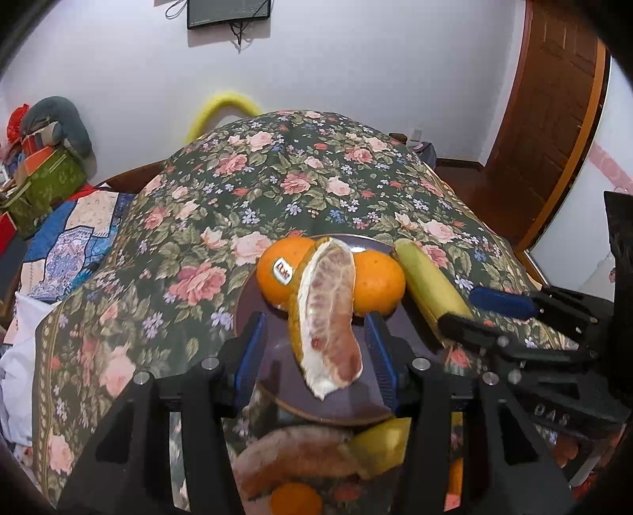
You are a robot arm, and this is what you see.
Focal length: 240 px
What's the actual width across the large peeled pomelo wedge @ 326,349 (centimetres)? 4.5 cm
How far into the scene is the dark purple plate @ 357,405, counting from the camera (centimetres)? 15.3 cm
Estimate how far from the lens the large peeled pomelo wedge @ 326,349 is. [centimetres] 15.4 cm
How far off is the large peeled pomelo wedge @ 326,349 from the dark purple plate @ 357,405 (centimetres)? 5.2 cm
